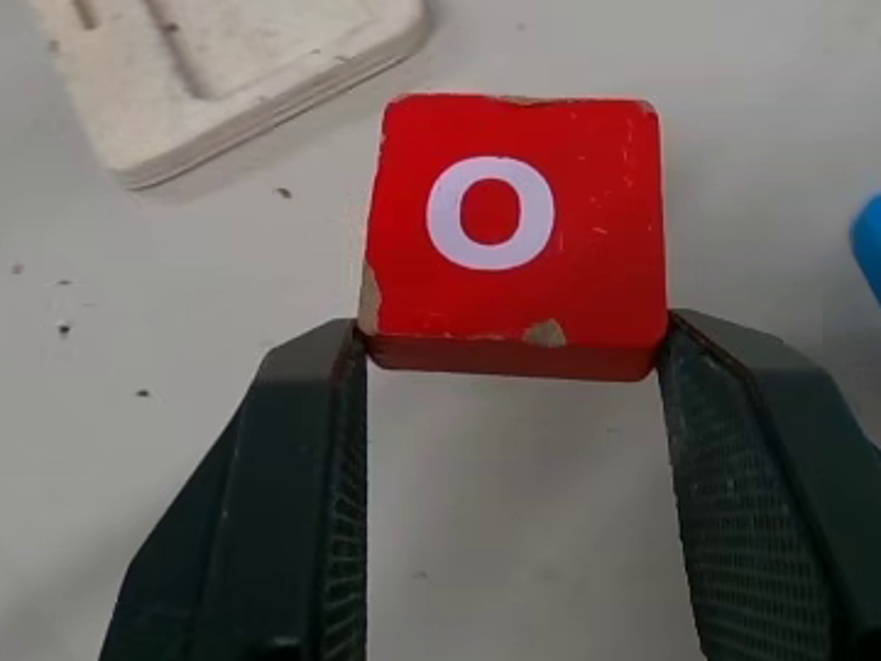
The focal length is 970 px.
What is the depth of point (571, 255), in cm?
9.9
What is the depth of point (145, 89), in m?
0.175
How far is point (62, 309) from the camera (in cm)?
16.6
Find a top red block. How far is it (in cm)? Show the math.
Position in the image: (515, 236)
Edges: (368, 232), (661, 241)
Size in the image = sqrt((661 - 368)^2 + (241 - 232)^2) = 293 px
Physical size: about 3.0 cm
Distance = focal length * physical size / size in the image = 970 * 3.0 / 293 = 9.9 cm
